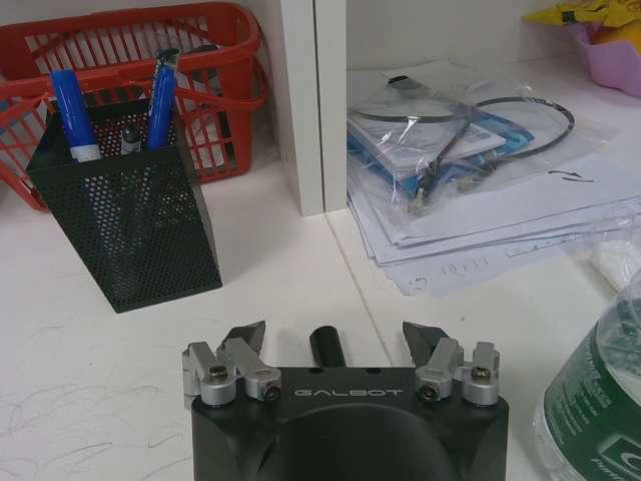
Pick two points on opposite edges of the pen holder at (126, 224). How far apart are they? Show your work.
Real size ≈ 12.7 cm
Edge pixels: (94, 108), (148, 304)
Size in the image = √((148 - 94)² + (304 - 108)²) = 203 px
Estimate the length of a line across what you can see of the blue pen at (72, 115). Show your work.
Real size ≈ 1.3 cm
Edge pixels: (62, 119), (86, 112)
Size in the image = √((86 - 62)² + (119 - 112)²) = 25 px
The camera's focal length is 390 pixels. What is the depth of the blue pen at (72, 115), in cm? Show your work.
Distance from the camera = focal length · real size / size in the image = 390 · 1.3 / 25 = 20.3 cm
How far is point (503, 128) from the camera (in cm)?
35.3
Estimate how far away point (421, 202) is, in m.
0.294
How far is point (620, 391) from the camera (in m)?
0.125
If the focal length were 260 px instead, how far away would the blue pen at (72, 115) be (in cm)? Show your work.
Distance from the camera = focal length · real size / size in the image = 260 · 1.3 / 25 = 13.5 cm
